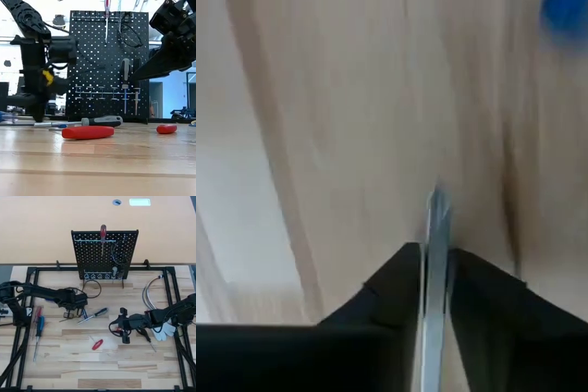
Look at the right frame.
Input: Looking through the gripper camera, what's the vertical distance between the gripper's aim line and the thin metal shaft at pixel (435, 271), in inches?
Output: 0.1 in down
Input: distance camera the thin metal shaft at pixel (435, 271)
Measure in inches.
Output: 4.3 in
